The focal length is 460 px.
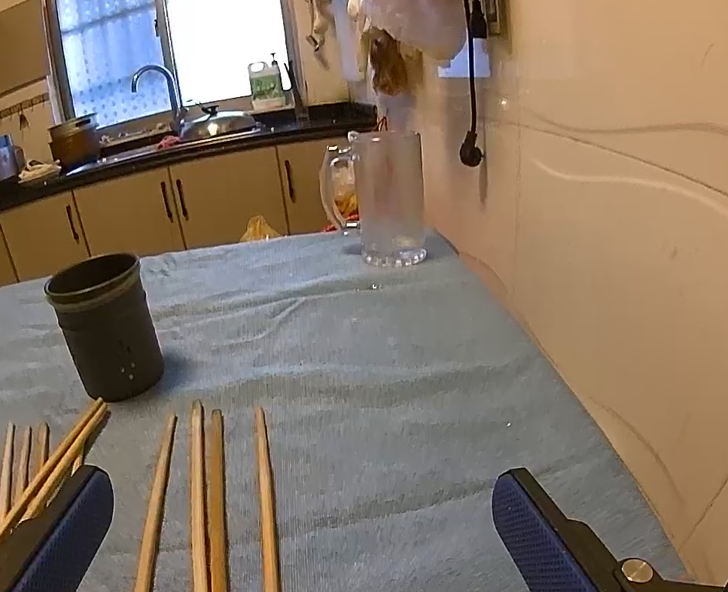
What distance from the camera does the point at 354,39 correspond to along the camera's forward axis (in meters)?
1.47

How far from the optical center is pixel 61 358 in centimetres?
38.9

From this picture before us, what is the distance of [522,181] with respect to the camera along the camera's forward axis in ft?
1.98

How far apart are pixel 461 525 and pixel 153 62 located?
88.08 inches

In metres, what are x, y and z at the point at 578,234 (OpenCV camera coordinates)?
(0.248, -0.073, 0.490)

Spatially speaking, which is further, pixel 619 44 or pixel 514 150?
pixel 514 150

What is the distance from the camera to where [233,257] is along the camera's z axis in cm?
60.0

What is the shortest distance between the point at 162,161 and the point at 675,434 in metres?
1.53

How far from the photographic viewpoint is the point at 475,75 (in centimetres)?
67.4

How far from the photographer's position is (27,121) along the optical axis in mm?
1632

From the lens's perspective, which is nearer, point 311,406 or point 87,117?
point 311,406

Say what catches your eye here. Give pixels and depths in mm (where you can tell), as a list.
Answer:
- crossed chopsticks [39, 486]: 229 mm
- glass mug [386, 200]
- blue-covered table [424, 419]: 303 mm
- dark holder [105, 329]: 304 mm

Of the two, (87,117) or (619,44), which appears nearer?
(619,44)

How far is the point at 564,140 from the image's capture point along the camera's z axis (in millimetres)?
483

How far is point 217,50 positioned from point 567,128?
1.86 metres

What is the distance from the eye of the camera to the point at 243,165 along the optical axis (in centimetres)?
145.1

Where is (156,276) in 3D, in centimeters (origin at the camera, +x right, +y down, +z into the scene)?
(-26.9, -3.0, 56.3)

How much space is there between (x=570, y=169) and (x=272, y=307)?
369 mm
